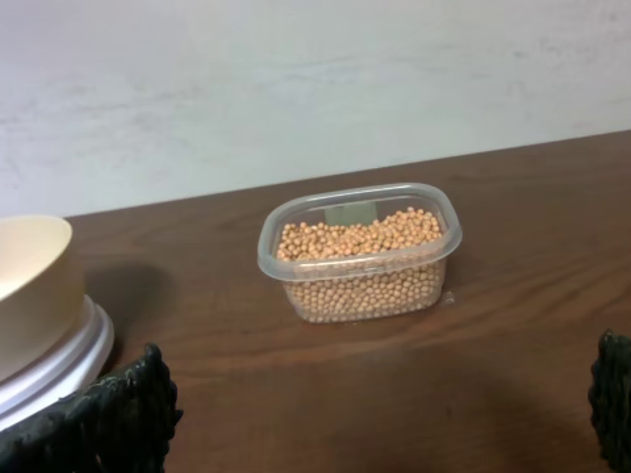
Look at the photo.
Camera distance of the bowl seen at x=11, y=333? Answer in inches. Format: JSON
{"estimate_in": 10.5}

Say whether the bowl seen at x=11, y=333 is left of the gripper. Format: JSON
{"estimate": true}

